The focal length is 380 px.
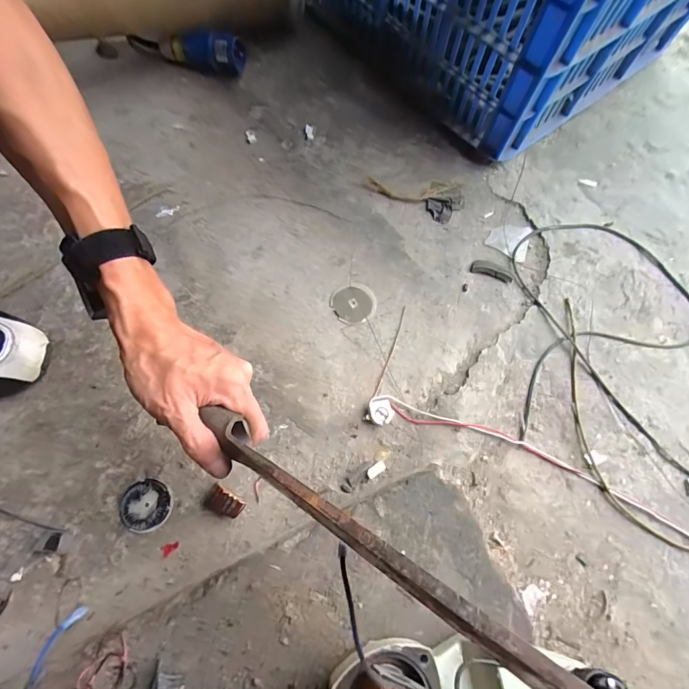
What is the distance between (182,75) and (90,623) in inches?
28.52

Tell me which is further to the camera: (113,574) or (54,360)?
(54,360)

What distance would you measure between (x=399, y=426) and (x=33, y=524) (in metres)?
0.39

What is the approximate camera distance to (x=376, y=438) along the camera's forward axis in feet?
1.38

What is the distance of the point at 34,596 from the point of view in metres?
0.36

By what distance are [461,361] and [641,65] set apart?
1.952 ft

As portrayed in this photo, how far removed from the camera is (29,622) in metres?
0.36

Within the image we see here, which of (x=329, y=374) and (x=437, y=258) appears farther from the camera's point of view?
(x=437, y=258)

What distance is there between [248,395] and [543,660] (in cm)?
21.7

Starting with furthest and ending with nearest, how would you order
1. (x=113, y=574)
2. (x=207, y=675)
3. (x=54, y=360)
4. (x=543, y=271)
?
(x=543, y=271), (x=54, y=360), (x=113, y=574), (x=207, y=675)

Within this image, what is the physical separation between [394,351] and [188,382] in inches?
10.12

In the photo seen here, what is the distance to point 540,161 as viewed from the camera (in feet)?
1.81

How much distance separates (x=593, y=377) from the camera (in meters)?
0.45

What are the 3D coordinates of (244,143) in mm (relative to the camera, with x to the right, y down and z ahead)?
(-147, -297, 554)

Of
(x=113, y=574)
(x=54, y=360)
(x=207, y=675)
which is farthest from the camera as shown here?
(x=54, y=360)

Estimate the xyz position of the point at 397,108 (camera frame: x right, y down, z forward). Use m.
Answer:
(0.080, -0.358, 0.568)

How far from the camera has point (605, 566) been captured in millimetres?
387

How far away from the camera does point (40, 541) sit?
372 millimetres

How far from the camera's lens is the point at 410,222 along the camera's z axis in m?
0.51

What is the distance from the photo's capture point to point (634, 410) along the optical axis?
444 mm

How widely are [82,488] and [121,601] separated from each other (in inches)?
4.70

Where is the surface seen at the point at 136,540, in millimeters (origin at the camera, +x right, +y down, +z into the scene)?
(-212, 200, 384)
